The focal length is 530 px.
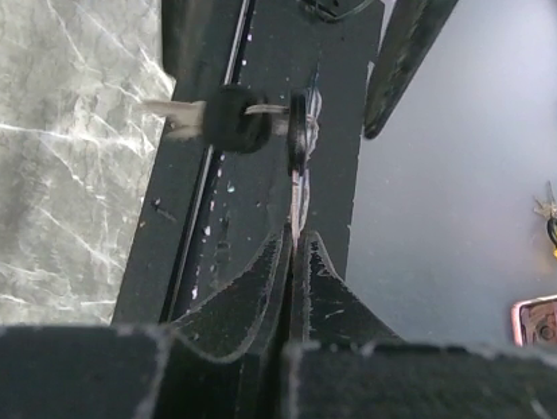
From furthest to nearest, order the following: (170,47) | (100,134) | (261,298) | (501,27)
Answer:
(501,27) > (100,134) > (170,47) > (261,298)

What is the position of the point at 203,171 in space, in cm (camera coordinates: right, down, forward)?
(-4.7, -2.4, 33.9)

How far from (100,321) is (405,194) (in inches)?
10.40

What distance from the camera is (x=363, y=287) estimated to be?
1.314 ft

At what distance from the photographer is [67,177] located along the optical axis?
0.289 meters

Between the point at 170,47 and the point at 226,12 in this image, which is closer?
the point at 170,47

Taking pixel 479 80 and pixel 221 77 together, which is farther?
pixel 479 80

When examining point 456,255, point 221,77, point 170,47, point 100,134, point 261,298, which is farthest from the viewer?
point 456,255

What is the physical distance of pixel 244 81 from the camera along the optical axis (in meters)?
0.363

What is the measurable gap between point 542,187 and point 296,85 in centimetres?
36.8

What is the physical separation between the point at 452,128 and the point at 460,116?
0.022 metres

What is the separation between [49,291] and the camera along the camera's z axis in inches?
10.91

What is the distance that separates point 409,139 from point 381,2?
5.03 inches

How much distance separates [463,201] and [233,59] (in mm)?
265

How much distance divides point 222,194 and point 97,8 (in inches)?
5.23

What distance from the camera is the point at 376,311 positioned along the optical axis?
1.328 ft

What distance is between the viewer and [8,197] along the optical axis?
0.271 metres

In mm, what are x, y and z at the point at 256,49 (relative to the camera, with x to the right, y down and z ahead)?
(-16, -114, 373)

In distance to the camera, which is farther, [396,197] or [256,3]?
[396,197]

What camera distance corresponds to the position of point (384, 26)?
0.459 m

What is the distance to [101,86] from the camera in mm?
305

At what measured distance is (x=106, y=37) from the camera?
0.311 meters

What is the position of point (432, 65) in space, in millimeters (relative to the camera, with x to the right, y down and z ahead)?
(150, -140, 496)
